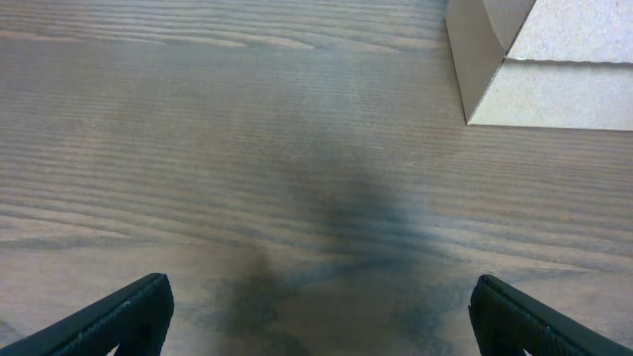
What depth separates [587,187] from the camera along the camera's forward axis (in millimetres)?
204

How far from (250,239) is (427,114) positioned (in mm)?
155

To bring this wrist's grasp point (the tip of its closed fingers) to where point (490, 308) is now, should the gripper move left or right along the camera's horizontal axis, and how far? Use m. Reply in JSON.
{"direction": "right", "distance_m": 0.048}

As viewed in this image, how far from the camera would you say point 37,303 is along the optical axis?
17.7 centimetres

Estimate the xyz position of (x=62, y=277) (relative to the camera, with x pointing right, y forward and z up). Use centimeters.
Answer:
(-14.8, 18.4, -5.7)

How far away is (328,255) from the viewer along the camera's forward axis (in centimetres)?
18.6

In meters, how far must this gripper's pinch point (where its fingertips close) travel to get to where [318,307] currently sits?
0.085

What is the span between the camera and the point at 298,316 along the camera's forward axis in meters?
0.170

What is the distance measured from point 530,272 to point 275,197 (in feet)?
0.507

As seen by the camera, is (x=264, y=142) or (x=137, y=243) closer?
(x=137, y=243)

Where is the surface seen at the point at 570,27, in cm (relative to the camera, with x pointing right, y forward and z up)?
(12.6, 16.0, 7.6)

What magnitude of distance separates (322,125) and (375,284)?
0.117 m

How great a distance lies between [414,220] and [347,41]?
0.569 ft

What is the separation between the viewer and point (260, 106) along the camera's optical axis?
0.807 ft

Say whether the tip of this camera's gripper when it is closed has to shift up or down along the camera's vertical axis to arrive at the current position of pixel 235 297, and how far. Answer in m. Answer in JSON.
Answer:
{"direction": "down", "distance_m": 0.032}

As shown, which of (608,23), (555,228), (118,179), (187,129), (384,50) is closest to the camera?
(608,23)

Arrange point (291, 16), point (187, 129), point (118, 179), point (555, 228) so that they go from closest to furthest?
point (555, 228), point (118, 179), point (187, 129), point (291, 16)

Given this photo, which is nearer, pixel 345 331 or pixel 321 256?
pixel 345 331

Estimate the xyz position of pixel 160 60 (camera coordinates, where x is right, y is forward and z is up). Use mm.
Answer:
(-136, 276, 102)

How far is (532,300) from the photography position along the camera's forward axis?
77 millimetres

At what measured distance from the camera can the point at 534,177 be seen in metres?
0.208

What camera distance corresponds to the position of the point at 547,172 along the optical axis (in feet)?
0.690

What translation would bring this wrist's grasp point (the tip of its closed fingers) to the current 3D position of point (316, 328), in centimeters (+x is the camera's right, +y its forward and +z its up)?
(0.0, 7.2, -4.5)

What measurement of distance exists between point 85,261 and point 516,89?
28.3cm

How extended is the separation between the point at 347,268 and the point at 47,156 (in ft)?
0.739

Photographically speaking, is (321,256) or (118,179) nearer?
(321,256)

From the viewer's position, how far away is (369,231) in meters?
0.193
